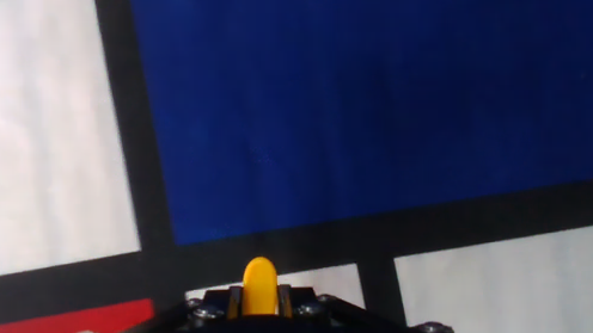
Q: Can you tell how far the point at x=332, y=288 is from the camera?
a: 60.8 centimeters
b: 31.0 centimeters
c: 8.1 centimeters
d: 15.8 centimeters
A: b
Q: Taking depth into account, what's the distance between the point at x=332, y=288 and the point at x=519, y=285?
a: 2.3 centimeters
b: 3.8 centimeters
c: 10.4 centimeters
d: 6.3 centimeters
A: c
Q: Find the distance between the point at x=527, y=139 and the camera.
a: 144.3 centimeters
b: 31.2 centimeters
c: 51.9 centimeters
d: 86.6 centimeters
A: b
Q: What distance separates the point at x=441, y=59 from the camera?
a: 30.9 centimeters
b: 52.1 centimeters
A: a
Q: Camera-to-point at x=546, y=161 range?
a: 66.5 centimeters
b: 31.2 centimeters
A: b
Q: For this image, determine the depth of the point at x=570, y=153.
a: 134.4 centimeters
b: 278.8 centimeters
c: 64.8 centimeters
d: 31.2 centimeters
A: d
